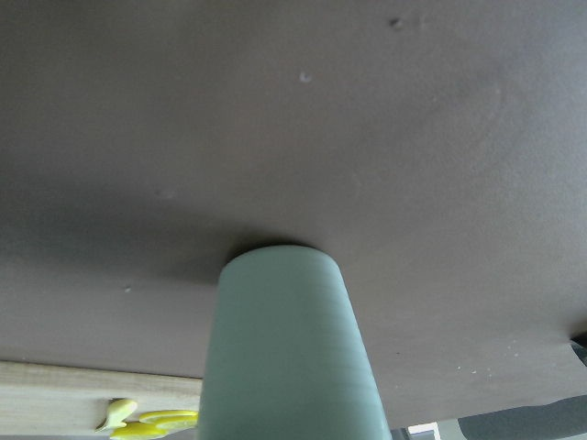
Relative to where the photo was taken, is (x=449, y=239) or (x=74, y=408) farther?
(x=74, y=408)

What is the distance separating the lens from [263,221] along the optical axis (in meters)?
0.170

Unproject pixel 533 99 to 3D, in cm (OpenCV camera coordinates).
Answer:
(7.1, -3.5, 12.5)

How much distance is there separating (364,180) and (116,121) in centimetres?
8.3

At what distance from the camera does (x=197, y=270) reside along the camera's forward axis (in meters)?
0.202

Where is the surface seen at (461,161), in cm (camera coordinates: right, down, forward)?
(5.8, -2.0, 14.7)

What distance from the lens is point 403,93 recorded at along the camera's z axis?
0.119m

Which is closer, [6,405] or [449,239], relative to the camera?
[449,239]

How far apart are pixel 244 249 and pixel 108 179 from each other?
0.221 ft

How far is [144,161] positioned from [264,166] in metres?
0.038

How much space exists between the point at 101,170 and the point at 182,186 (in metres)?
0.026

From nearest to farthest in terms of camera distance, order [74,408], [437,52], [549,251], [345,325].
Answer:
1. [437,52]
2. [345,325]
3. [549,251]
4. [74,408]

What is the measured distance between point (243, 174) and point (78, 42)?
0.062 m

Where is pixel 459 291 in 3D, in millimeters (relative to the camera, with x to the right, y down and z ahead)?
(98, 43, 251)

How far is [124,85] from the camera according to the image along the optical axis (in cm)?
11.0

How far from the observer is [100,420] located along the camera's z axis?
0.424 m

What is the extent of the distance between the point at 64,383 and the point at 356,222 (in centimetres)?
26.6

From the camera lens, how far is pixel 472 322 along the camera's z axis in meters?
0.303

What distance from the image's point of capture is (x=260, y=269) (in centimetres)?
17.5

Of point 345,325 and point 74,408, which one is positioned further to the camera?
point 74,408

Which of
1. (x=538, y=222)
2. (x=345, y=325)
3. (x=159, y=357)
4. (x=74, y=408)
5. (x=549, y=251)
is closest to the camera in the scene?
(x=345, y=325)

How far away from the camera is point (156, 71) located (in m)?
0.107

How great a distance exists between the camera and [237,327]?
16.1cm
